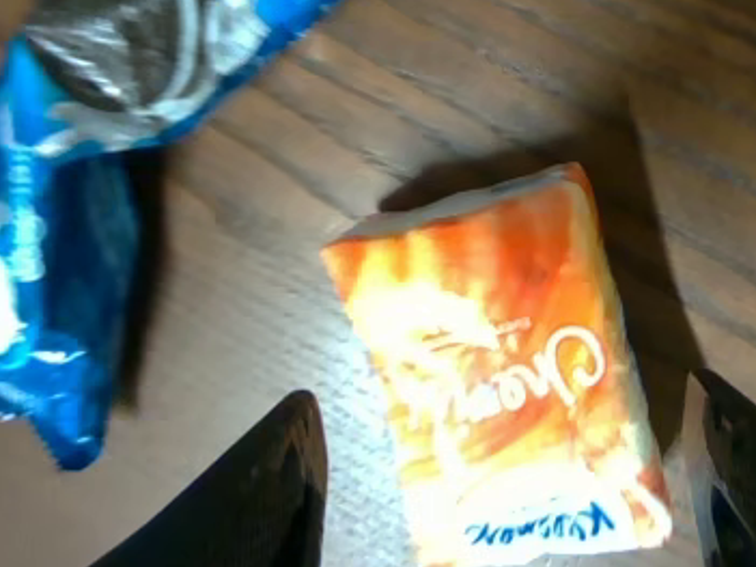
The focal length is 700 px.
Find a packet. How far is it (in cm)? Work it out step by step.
Location: (474, 283)
Edges: (388, 415), (627, 351)
Span in pixels = sqrt((627 - 388)^2 + (415 - 351)^2) = 247 px
True span: about 4.8 cm
Distance = focal length * true span / span in pixels = 700 * 4.8 / 247 = 13.6 cm
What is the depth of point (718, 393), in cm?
8.5
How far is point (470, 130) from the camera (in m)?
0.154
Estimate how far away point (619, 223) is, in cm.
14.9
